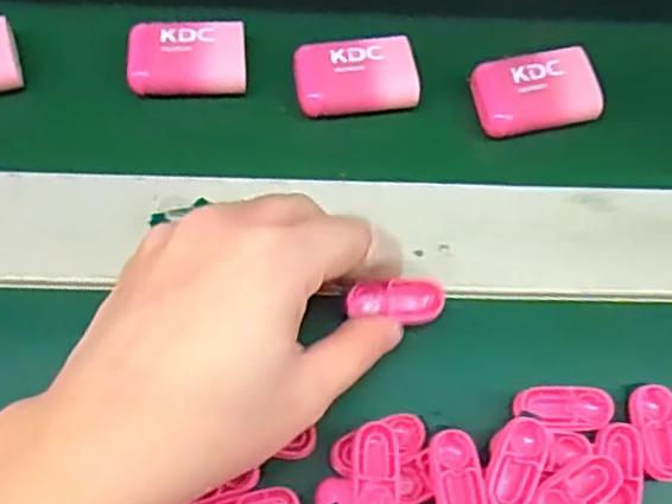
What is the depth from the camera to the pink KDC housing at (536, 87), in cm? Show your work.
Edge pixels: (473, 104), (598, 79)
True span across the view ≈ 5.6 cm
Span in pixels = √((598 - 473)² + (104 - 79)²) = 127 px
Focal length ≈ 720 px
Distance = focal length · true span / span in pixels = 720 · 5.6 / 127 = 31.7 cm
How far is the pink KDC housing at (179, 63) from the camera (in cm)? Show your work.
Edge pixels: (126, 60), (246, 57)
True span across the view ≈ 5.2 cm
Span in pixels = √((246 - 126)² + (60 - 57)²) = 120 px
Distance = focal length · true span / span in pixels = 720 · 5.2 / 120 = 31.2 cm
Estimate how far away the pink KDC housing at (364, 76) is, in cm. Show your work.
Edge pixels: (294, 84), (418, 71)
True span across the view ≈ 5.4 cm
Span in pixels = √((418 - 294)² + (84 - 71)²) = 125 px
Distance = focal length · true span / span in pixels = 720 · 5.4 / 125 = 31.1 cm
